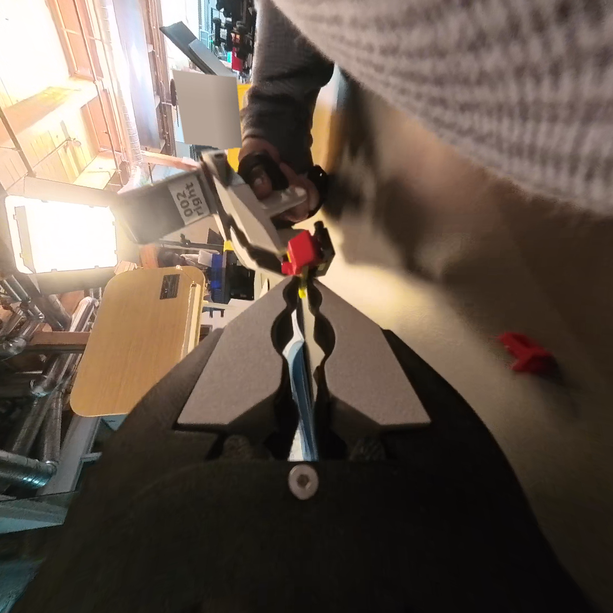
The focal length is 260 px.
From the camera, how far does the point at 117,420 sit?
3.870m

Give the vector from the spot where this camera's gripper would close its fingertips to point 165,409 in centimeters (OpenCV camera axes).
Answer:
(-3.7, 4.2, -8.5)

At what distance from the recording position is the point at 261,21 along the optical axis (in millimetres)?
196

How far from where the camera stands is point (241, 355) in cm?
8.4

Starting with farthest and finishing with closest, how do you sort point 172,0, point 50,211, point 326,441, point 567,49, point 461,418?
point 172,0, point 50,211, point 326,441, point 461,418, point 567,49

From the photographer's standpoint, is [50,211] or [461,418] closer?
[461,418]

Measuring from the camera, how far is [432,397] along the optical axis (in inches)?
2.80

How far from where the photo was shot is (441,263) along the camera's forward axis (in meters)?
0.114

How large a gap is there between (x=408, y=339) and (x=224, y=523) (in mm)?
111

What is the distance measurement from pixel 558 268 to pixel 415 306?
2.32 inches

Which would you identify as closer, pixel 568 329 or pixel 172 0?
pixel 568 329

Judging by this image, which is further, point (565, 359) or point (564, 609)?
point (565, 359)

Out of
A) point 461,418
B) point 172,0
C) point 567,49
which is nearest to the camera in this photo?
point 567,49

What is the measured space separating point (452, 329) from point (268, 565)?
99 mm

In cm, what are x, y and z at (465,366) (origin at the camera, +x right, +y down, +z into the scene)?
(6.2, 2.3, 10.0)

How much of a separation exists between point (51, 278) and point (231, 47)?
7.682ft

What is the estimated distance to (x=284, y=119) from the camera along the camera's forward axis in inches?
8.65

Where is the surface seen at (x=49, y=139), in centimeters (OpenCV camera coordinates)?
(-384.1, -249.8, 383.7)

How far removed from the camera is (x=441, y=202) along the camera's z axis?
0.116 m

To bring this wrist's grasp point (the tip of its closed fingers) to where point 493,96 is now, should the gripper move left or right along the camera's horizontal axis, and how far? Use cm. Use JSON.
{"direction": "right", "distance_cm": 2.4}

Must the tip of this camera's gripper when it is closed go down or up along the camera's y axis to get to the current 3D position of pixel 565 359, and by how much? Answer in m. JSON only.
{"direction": "down", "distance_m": 0.030}

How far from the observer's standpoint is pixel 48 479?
101.14 inches

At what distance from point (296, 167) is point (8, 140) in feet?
14.518

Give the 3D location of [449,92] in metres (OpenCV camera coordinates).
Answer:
(0.020, -0.030, 0.036)

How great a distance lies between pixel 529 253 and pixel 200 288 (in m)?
0.625

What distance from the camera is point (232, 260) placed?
8.771ft

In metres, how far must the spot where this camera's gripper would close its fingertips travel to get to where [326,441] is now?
0.149
